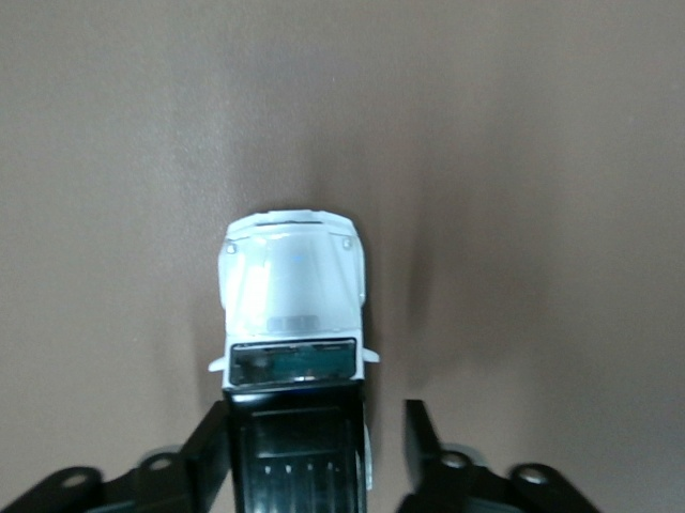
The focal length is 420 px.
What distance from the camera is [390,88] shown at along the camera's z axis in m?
0.153

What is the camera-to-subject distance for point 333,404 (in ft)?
0.421

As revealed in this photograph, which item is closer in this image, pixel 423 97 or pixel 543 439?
pixel 423 97

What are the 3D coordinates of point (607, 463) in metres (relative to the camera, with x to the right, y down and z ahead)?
(0.118, 0.092, 0.186)

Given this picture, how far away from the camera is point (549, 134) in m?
0.160

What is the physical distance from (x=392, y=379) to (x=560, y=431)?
0.264 ft

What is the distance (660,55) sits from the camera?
0.520 feet

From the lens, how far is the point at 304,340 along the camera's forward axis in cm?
13.7

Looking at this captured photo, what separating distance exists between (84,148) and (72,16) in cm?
4.4

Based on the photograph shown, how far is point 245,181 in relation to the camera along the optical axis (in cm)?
15.5

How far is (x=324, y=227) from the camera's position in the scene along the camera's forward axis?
0.143 metres

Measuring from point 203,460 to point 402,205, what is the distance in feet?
0.363

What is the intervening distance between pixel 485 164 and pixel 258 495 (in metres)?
0.142

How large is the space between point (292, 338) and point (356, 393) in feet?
0.090

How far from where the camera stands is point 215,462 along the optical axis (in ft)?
0.442

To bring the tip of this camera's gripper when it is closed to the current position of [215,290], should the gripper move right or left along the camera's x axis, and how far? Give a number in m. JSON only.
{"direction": "left", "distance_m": 0.040}

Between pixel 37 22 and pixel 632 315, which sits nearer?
pixel 37 22

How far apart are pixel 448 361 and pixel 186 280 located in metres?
0.111

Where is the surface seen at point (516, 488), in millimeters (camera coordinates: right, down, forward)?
(42, 56, 100)

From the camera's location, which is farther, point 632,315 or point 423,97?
point 632,315

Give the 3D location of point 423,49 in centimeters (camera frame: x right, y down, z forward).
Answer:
(2.9, -7.8, 15.2)

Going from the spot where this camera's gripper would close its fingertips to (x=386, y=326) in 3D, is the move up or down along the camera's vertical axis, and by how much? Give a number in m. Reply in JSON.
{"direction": "up", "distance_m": 0.036}

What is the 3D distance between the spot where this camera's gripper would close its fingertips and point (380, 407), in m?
0.027

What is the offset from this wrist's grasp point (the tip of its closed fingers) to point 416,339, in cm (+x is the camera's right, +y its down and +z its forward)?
(3.9, -3.0, 0.6)

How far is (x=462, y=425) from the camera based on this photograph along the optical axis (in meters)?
0.178
